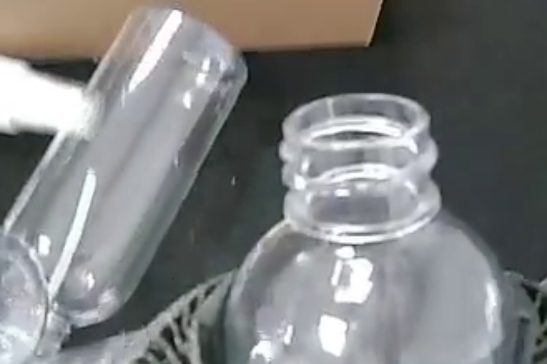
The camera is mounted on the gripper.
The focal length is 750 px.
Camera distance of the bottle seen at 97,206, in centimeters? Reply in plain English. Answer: In camera coordinates, the bottle seen at 97,206 has a depth of 22.7 cm.
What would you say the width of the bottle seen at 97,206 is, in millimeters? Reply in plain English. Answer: The bottle seen at 97,206 measures 45 mm across.
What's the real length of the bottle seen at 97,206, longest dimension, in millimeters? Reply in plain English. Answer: End to end, the bottle seen at 97,206 spans about 93 mm.
